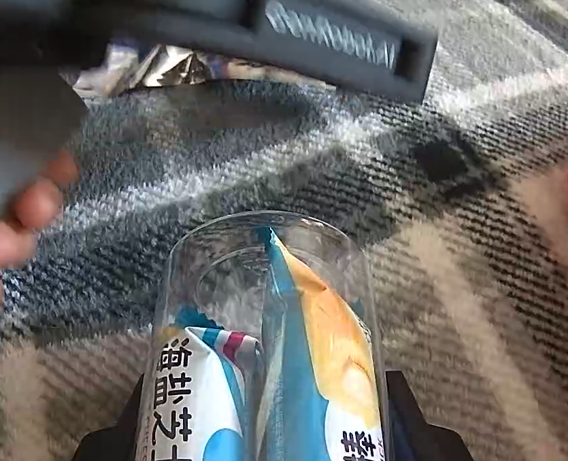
depth of the spot at column 392, row 232: 15 centimetres
the spot at column 516, row 373 vs the spot at column 445, row 236 farther: The spot at column 445, row 236
the spot at column 255, row 102/the spot at column 58, row 398 farther from lens: The spot at column 255, row 102
straight-line distance the spot at column 256, row 445 to the spot at column 445, row 236: 10 centimetres
the spot at column 58, row 398 to the spot at column 255, row 102 straight line: 14 centimetres
